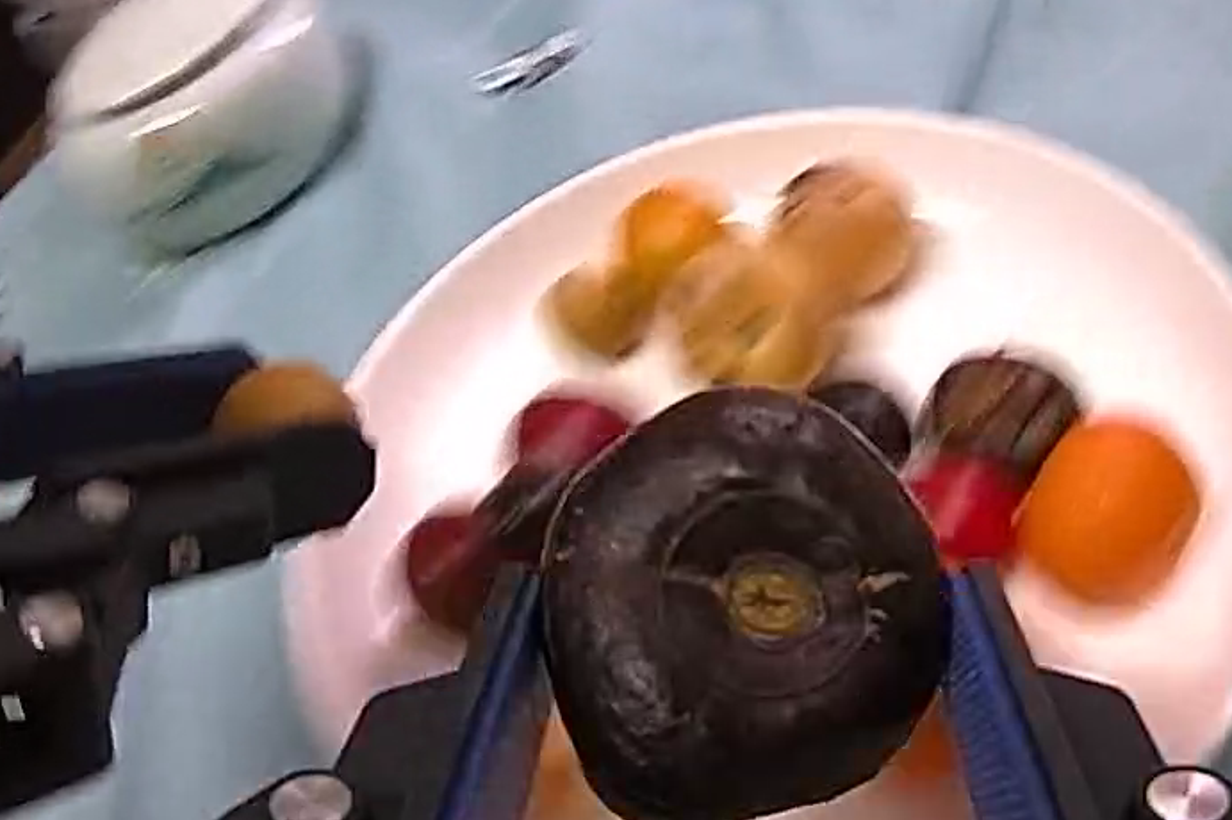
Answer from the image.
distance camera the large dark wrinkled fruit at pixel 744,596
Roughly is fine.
Around 11 centimeters

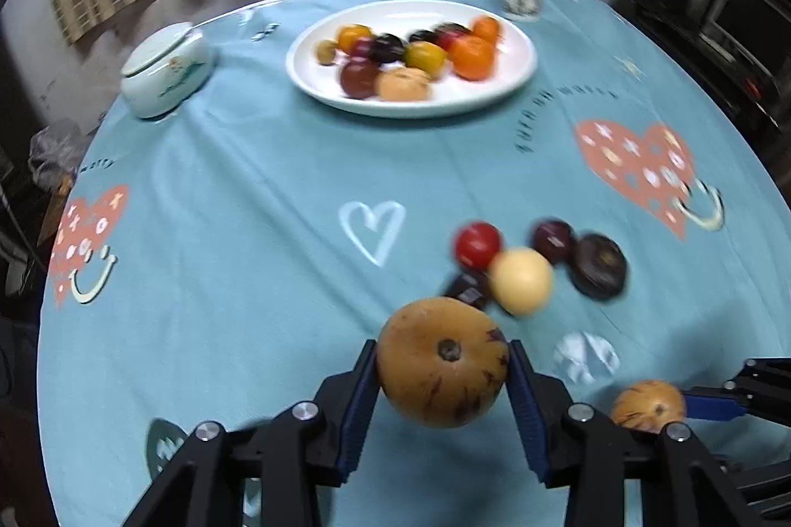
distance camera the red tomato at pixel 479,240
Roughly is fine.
Around 20 centimeters

